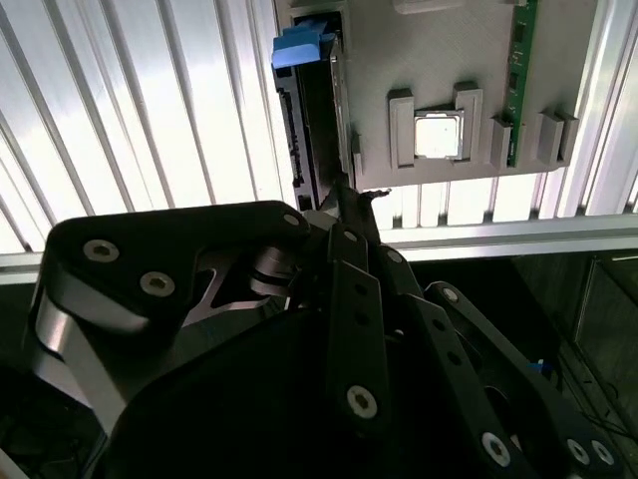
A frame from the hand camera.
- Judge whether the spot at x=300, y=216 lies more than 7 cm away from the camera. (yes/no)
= yes
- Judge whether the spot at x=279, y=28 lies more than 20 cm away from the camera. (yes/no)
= yes
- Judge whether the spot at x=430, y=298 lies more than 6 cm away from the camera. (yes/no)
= yes
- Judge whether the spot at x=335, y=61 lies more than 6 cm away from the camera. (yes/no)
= yes
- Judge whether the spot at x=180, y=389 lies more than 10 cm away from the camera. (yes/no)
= no
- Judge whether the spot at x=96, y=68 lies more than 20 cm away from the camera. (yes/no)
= yes
